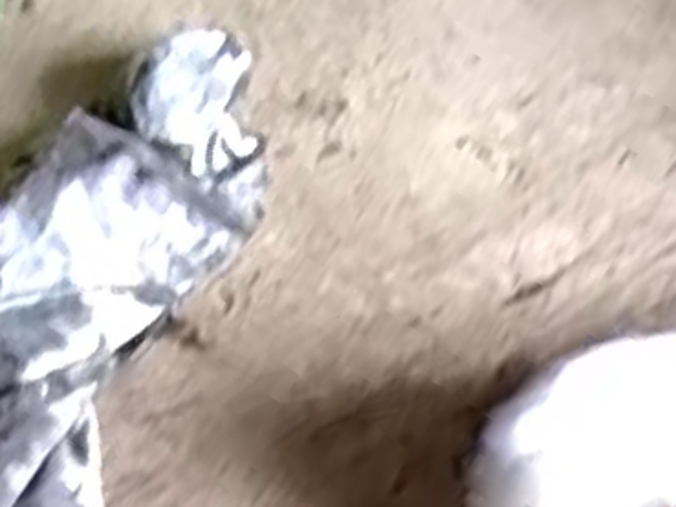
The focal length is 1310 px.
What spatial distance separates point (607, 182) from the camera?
1.901 feet

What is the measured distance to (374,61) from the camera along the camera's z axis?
23.61 inches

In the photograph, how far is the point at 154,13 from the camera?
0.607 metres

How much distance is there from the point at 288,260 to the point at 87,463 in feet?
0.398

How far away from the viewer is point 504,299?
1.819 ft

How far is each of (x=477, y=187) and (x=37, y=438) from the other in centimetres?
21.7

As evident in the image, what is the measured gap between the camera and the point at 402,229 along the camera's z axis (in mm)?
567

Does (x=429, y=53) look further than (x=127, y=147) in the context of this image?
Yes

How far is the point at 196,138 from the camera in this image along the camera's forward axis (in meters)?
0.556

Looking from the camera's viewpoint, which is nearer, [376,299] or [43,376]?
[43,376]

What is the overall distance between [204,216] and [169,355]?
0.195 ft

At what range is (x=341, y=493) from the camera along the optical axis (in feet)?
1.696

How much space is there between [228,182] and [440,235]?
9.4cm

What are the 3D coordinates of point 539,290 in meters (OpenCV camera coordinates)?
(0.084, 0.015, 0.557)

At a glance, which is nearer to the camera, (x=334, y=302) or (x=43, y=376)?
(x=43, y=376)

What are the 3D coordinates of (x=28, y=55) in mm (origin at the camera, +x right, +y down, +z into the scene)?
(-143, -91, 598)

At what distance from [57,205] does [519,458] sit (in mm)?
209

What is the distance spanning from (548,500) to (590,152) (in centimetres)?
18.4

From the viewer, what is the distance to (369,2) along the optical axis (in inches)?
24.12

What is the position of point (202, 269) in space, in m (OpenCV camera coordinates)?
(-0.057, 0.007, 0.544)

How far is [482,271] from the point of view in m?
0.560
